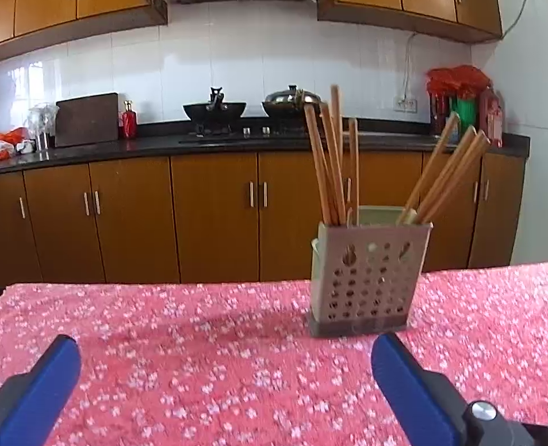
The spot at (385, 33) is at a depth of 1.9 metres.
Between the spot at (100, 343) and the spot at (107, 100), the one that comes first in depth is the spot at (100, 343).
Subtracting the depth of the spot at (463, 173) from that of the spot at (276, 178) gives 1.2 metres.
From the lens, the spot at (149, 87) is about 1.9 metres away.
